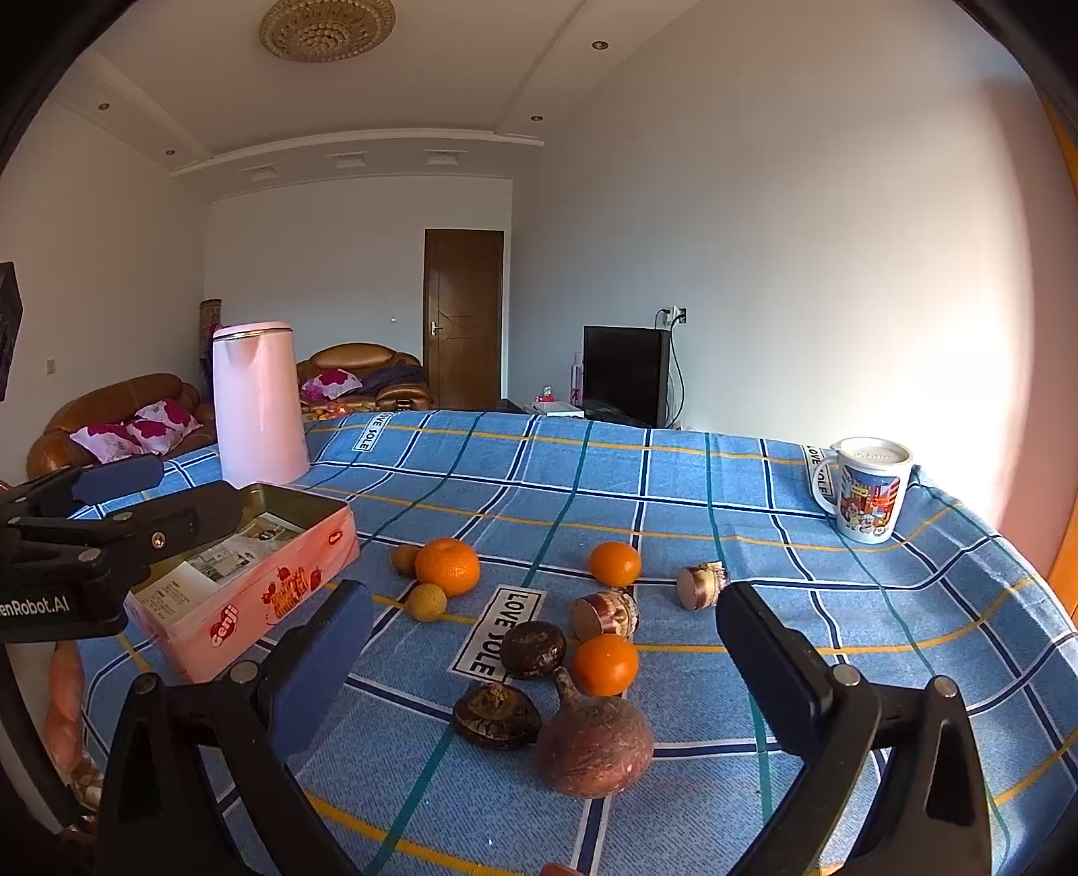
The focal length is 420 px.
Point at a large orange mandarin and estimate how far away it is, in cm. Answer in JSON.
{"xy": [447, 564], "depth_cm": 27.7}
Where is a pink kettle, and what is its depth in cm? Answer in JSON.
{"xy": [256, 391], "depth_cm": 42.6}
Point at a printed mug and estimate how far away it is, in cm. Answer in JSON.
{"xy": [874, 466], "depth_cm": 31.7}
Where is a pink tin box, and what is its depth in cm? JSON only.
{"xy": [211, 600], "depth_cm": 17.9}
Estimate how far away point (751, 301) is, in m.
1.308
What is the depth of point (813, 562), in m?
0.322
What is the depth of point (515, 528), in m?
0.391
